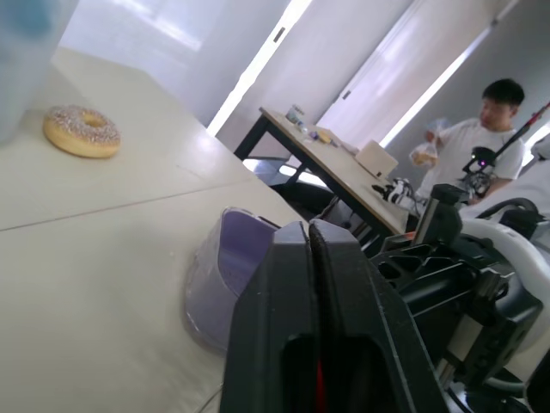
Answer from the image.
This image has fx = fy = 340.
Operator: How far does the camera sit from pixel (182, 245)? Round it.
Robot: approximately 40 cm
Operator: How far does the camera sit from pixel (510, 218)? Round it.
Robot: approximately 17 cm
Operator: How far does the camera sit from pixel (176, 58)? Round it.
Robot: approximately 101 cm
